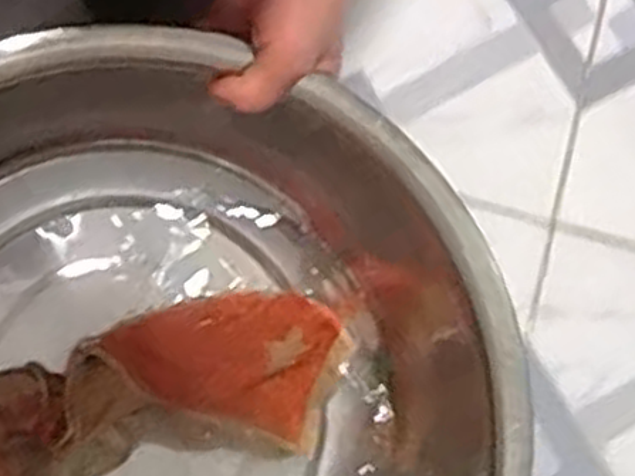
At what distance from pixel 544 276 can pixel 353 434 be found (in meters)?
0.166

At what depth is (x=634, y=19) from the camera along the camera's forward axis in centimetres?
68.2

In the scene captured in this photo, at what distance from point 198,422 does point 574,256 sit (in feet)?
0.875

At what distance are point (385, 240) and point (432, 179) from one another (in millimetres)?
45

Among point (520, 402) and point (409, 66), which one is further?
point (409, 66)

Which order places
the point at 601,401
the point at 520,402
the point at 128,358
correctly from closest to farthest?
the point at 520,402 → the point at 128,358 → the point at 601,401

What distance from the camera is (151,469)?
0.582 m

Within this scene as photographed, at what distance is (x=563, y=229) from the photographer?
65.3 centimetres

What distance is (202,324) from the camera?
0.564 meters

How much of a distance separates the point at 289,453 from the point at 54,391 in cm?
14.3

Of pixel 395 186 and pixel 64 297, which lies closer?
pixel 395 186

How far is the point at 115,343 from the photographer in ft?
1.819

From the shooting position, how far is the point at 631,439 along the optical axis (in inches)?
24.99

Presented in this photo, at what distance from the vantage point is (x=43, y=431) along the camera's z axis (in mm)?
541

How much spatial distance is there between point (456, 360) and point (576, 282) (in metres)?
0.168

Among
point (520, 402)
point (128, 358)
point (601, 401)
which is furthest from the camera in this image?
point (601, 401)

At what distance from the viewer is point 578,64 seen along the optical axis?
26.59 inches

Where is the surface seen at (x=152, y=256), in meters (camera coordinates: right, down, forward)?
(-0.101, 0.011, 0.590)

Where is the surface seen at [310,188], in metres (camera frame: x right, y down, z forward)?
(-0.004, -0.027, 0.533)

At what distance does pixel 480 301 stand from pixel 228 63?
0.175 metres

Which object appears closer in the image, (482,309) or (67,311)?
(482,309)

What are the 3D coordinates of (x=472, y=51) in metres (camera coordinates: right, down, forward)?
(0.105, -0.128, 0.677)

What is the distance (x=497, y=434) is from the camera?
1.659ft
